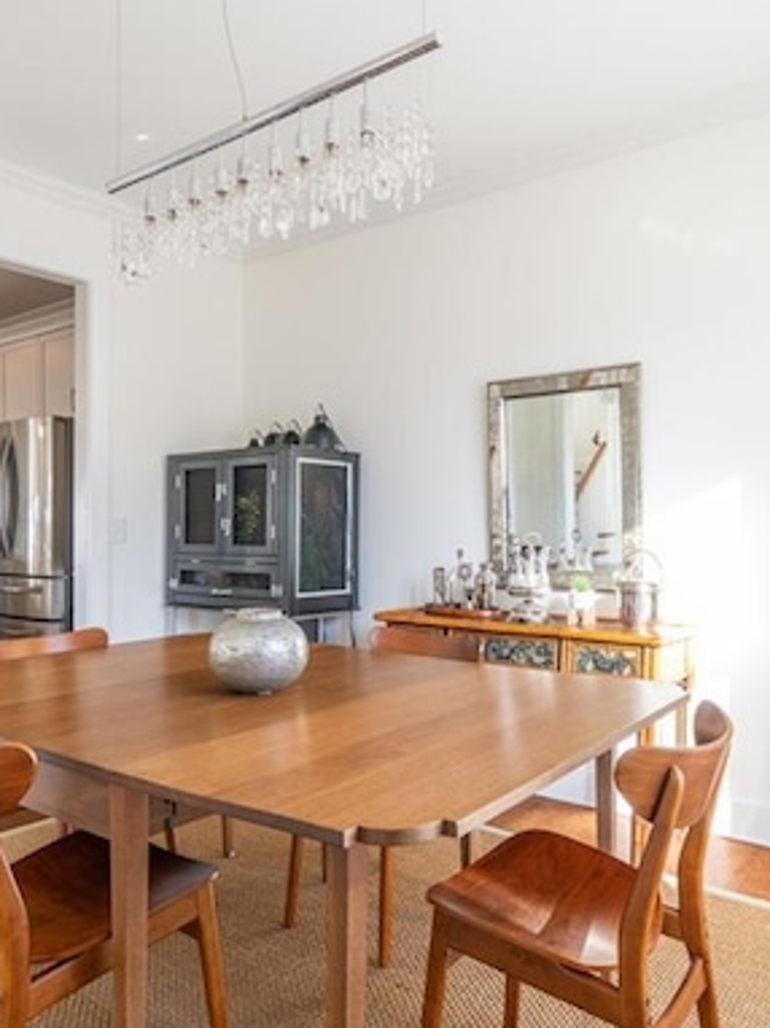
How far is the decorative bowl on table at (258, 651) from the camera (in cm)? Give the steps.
Opposite edges: (208, 651), (309, 651)
Physical size ≈ 22.9 cm
Apparent size = 309 − 208 = 101 px
Focal length ≈ 790 px
Distance = focal length × physical size / apparent size = 790 × 22.9 / 101 = 179.1 cm
